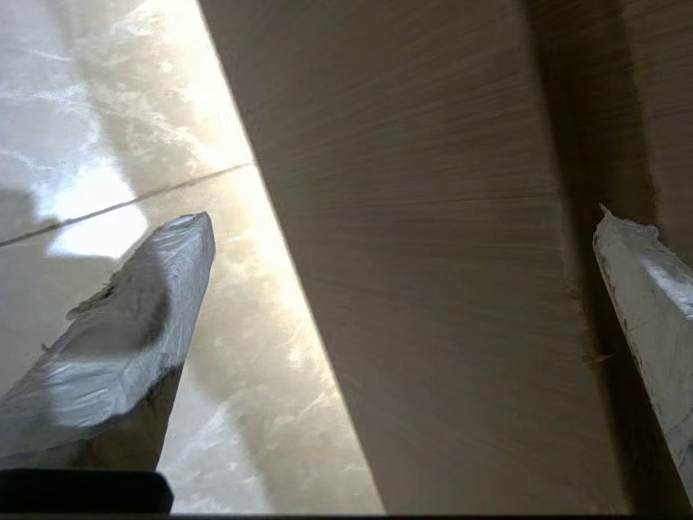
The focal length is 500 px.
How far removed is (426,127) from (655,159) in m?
0.10

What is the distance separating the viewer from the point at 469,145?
19.6 cm

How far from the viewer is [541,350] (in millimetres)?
205

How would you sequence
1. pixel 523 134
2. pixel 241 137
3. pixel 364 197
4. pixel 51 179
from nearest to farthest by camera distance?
pixel 523 134
pixel 364 197
pixel 51 179
pixel 241 137

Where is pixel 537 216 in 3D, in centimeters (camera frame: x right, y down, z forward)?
(7.0, -1.6, 18.1)

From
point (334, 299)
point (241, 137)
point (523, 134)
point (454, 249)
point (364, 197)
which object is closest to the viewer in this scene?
point (523, 134)

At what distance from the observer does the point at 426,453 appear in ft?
1.09

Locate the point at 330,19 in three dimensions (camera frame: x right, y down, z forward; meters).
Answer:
(-0.008, -0.115, 0.239)

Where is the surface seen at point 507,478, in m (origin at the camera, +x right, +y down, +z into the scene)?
(0.082, 0.111, 0.251)

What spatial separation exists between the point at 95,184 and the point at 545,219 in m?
0.50

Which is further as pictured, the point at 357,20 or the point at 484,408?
the point at 484,408

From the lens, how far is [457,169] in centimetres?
20.6

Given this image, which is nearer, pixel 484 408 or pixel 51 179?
pixel 484 408

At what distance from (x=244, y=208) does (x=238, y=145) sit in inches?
2.96

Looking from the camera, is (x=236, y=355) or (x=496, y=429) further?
(x=236, y=355)

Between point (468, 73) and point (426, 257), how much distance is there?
0.316 ft

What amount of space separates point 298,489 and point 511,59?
63.9cm

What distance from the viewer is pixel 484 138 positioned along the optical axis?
18.7cm

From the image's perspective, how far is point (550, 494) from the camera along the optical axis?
0.736ft

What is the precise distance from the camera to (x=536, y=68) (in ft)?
0.52

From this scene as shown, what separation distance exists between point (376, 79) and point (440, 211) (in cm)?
6.7

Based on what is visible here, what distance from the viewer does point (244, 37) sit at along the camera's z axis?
32.3cm

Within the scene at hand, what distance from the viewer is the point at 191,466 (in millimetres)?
601
